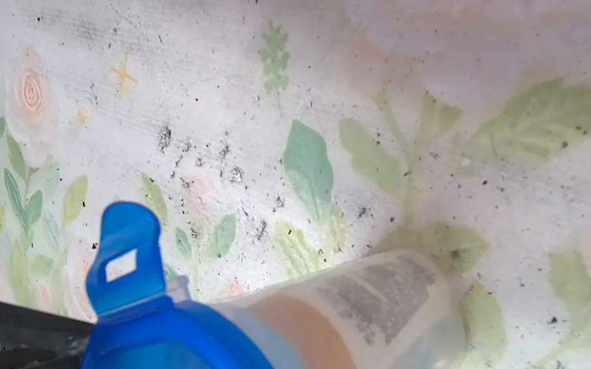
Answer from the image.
> distance the point at (483, 35) and the point at (266, 360)
1. 4 inches 2. 7 inches
2.
> the camera and the point at (410, 124) less than 15 inches apart?
1. No 2. Yes
2.
> What's the distance from my viewpoint to the point at (385, 6)?
1. 9 inches 2. 16 inches
1.
> Find the real distance, not the image one, between the point at (521, 284) and the point at (410, 124). Round it.
3 inches
> Depth-wise, which is further back, the point at (362, 336) or the point at (483, 35)?
1. the point at (483, 35) 2. the point at (362, 336)
1.
